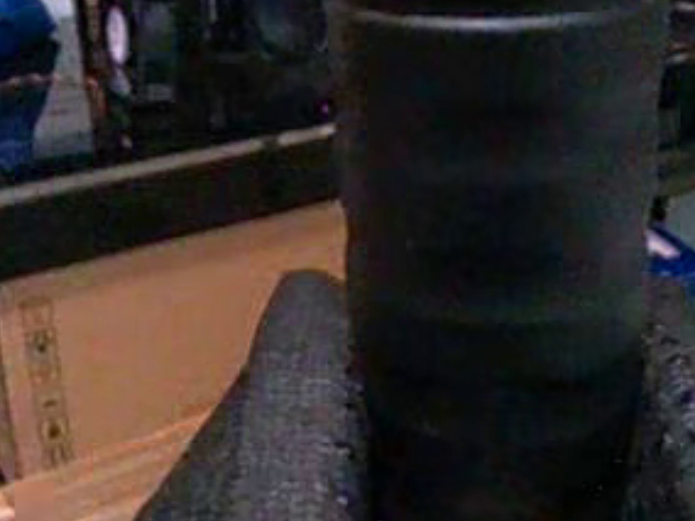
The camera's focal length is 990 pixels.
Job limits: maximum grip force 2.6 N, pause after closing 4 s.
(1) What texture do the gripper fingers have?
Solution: The fingers have a rough, woven-looking dark grey texture.
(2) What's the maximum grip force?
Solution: 2.6 N
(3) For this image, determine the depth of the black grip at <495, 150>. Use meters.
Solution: 0.066 metres from the camera.
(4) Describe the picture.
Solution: A dark, ribbed cylindrical object fills the view between two dark textured fingers, with a tan cardboard-like surface and a cluttered background behind.
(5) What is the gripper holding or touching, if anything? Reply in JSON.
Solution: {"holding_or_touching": "dark cylindrical object"}
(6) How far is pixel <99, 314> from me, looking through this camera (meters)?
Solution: About 0.840 metres.
